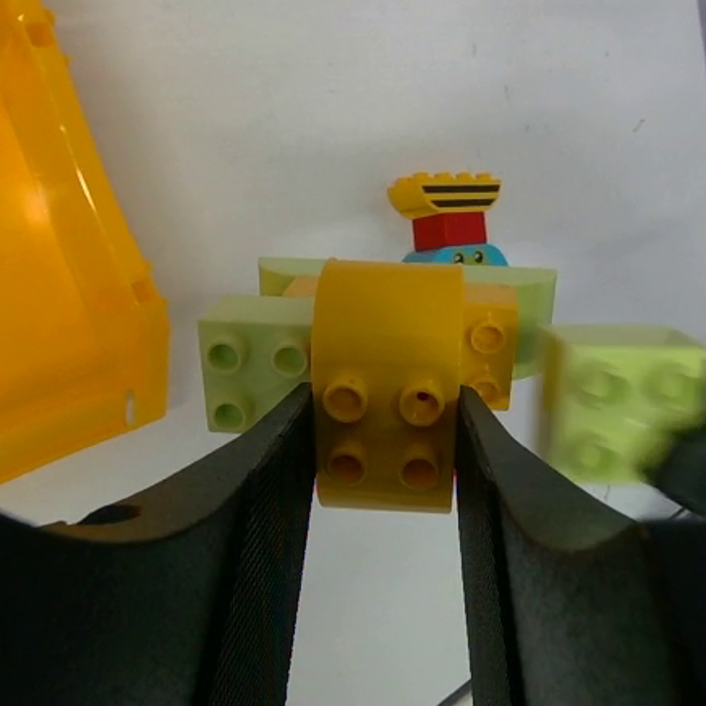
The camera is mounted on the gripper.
1. Moving the yellow lego @ (x=386, y=318) only sideways to close the gap with the lime green studded brick @ (x=624, y=386), does it go left or right?
right
2. To make the yellow lego @ (x=386, y=318) bump the lime green studded brick @ (x=624, y=386) by a sideways shove, should the shove go leftward or rightward, as the camera sees it?
rightward
